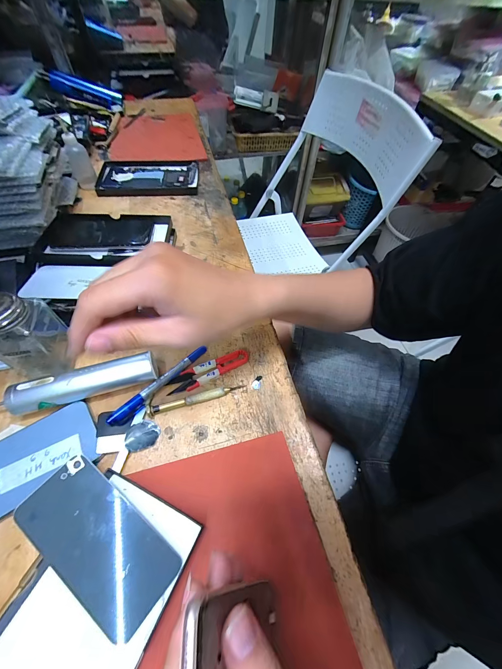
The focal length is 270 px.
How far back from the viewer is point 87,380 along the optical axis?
0.934 feet

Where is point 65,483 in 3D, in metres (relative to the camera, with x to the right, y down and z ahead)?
(-0.159, 0.129, 0.229)

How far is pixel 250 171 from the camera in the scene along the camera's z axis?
4.827 ft

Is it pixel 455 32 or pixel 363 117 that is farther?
pixel 455 32

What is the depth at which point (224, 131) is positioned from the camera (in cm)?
99.5

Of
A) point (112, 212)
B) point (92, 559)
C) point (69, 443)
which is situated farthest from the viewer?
point (112, 212)

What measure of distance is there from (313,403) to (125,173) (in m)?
0.578

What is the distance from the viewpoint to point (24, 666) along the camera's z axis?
0.598 feet

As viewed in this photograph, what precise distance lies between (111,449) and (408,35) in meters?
1.879

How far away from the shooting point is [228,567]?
0.503 ft

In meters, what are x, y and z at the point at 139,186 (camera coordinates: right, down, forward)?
(-0.218, -0.287, 0.536)

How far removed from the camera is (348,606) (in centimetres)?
21.5

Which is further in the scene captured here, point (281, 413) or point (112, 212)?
point (112, 212)

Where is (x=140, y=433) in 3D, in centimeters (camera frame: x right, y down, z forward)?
(-11.4, 10.3, 27.6)

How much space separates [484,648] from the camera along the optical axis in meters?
0.278

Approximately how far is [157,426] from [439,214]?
1657 millimetres

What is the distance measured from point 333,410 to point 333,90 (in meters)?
0.802

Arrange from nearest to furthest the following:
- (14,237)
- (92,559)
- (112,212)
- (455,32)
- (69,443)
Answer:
1. (92,559)
2. (69,443)
3. (14,237)
4. (112,212)
5. (455,32)

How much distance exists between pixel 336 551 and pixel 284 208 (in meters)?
1.470

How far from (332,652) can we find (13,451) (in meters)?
0.327

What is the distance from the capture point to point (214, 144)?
1.037 metres

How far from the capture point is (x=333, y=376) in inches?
16.94

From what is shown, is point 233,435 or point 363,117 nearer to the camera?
point 233,435
